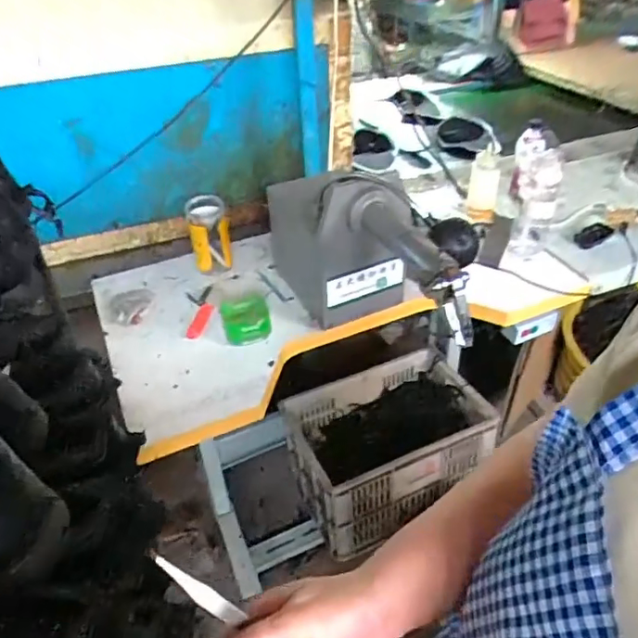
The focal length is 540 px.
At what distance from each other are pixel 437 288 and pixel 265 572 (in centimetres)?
112.0

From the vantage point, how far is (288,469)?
1845mm

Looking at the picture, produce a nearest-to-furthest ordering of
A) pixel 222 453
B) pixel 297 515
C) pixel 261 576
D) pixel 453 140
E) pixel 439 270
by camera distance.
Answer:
1. pixel 439 270
2. pixel 261 576
3. pixel 222 453
4. pixel 297 515
5. pixel 453 140

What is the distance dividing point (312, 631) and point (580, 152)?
6.165ft

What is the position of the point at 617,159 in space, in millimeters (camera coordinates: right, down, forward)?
(960, -512, 1755)

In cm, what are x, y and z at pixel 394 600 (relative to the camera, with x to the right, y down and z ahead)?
(5.1, 19.2, 37.1)

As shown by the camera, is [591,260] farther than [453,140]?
No

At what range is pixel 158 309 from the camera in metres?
1.27

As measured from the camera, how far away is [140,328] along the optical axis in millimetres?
1209

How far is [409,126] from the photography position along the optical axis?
7.623ft

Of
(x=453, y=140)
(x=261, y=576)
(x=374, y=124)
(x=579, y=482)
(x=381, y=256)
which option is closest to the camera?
(x=579, y=482)

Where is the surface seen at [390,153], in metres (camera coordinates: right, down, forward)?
(0.306, -0.705, 2.319)

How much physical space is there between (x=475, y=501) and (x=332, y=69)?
146.0 cm

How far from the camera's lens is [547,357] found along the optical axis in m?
1.88

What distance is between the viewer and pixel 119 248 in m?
1.58

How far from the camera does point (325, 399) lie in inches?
69.20

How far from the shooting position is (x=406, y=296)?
121.1 cm

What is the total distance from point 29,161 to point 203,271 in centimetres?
65.8

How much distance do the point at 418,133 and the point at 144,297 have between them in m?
1.47

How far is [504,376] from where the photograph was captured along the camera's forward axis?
1873 mm

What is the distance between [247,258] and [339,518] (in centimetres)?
72.6

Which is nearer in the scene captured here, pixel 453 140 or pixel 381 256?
pixel 381 256

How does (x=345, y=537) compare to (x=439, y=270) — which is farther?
(x=345, y=537)
